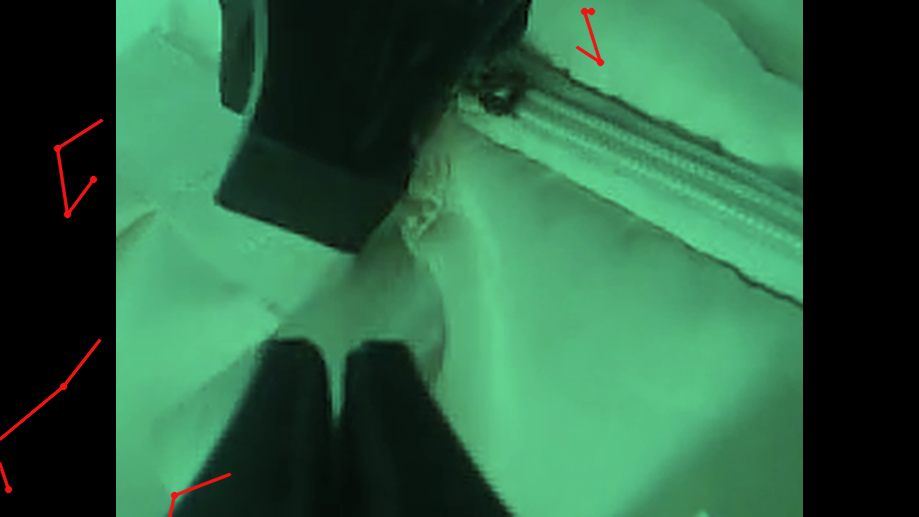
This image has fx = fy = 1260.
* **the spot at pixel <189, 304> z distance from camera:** 378 millimeters
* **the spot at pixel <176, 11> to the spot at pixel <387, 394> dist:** 380 millimeters
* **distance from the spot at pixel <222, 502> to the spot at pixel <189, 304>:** 296 millimeters
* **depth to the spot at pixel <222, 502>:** 88 millimeters
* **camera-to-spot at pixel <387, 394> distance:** 105 millimeters
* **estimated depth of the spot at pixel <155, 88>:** 426 millimeters
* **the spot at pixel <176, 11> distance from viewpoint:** 457 millimeters
